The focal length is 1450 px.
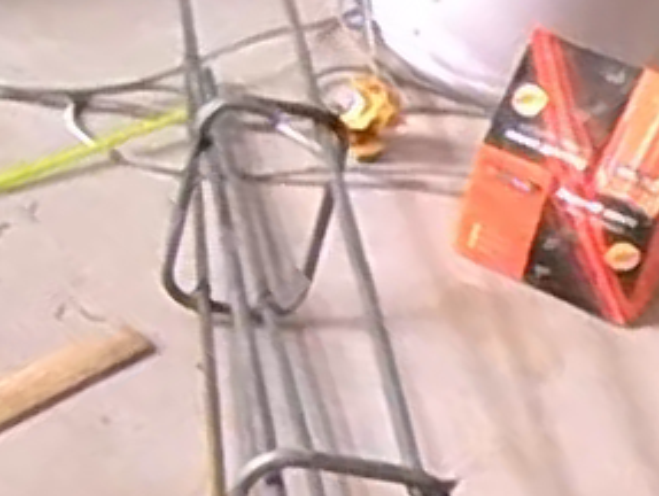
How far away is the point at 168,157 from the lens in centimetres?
96.1

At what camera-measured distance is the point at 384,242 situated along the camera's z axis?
0.943 meters

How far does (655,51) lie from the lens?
1.134m

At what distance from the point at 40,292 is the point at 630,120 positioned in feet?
1.198

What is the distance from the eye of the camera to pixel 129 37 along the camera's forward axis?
3.685 feet

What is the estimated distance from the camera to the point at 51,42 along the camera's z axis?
109.5 cm

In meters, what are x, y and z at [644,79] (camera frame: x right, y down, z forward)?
(0.188, -0.100, 0.889)

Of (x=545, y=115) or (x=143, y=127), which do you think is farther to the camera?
(x=143, y=127)

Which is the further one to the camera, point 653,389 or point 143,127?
point 143,127

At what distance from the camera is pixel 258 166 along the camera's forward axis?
3.222ft

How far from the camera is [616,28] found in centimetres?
110.5

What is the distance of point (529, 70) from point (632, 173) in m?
0.092

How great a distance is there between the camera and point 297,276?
85.0 centimetres

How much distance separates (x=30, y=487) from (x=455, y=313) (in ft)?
1.005

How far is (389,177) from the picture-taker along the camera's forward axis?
1.001 metres

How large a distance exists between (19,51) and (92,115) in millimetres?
105

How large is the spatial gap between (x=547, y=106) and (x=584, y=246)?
8.9 cm

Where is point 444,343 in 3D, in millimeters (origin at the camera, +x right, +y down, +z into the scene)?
(69, 58, 877)

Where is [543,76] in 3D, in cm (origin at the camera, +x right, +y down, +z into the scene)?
(12.8, -10.2, 88.8)

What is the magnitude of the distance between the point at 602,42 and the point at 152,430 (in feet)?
1.732
